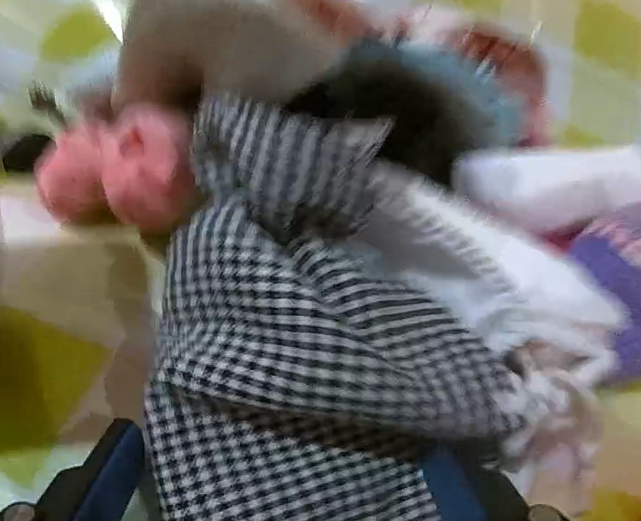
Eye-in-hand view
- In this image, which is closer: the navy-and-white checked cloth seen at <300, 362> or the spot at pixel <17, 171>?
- the navy-and-white checked cloth seen at <300, 362>
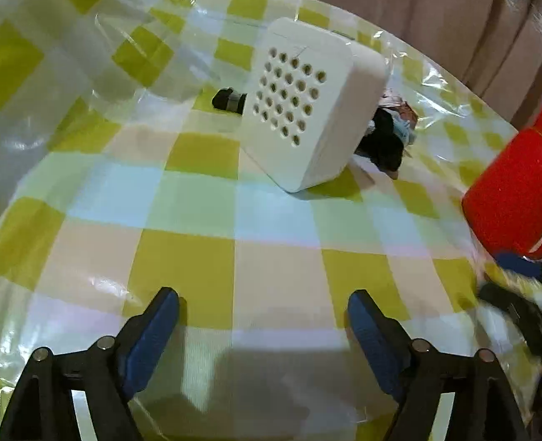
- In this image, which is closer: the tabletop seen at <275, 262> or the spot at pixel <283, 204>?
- the tabletop seen at <275, 262>
